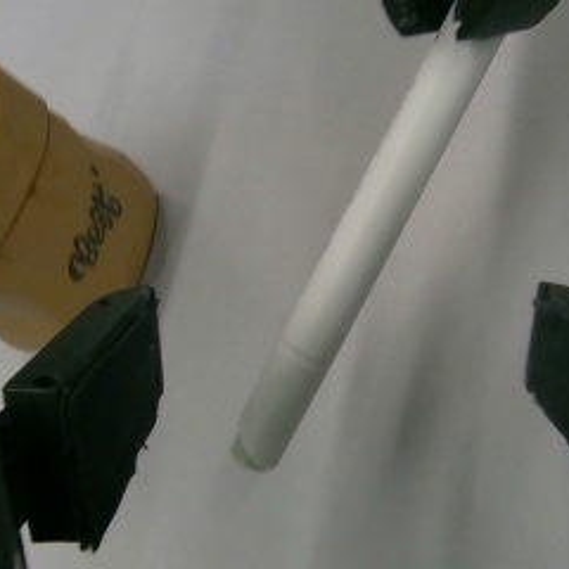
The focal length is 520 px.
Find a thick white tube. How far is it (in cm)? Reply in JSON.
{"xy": [456, 62], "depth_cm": 10.1}
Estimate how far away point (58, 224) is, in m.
0.164
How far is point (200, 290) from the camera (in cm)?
19.2
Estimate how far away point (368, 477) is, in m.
0.144
